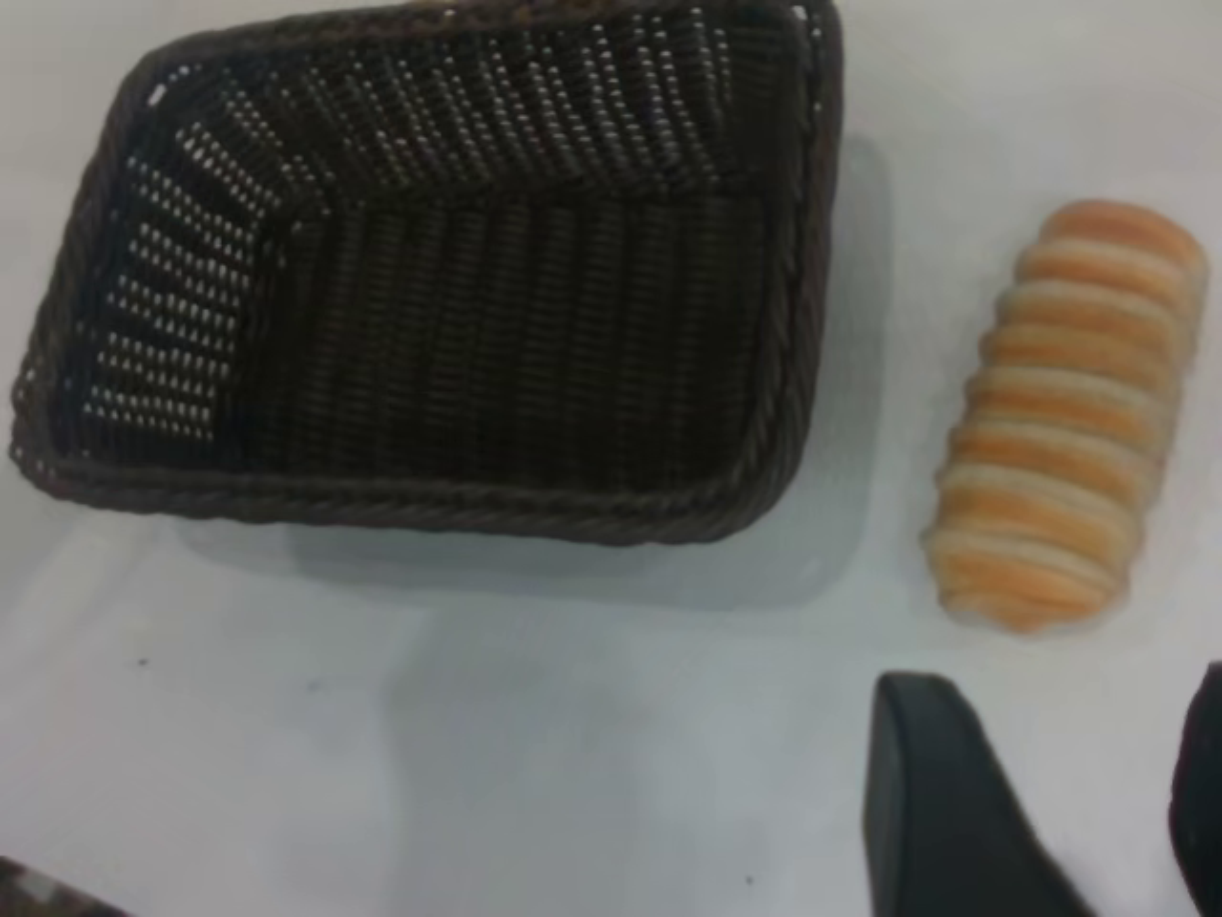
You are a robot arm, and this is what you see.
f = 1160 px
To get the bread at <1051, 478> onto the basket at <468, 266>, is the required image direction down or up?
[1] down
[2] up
2
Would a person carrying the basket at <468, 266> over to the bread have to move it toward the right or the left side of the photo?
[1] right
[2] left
1
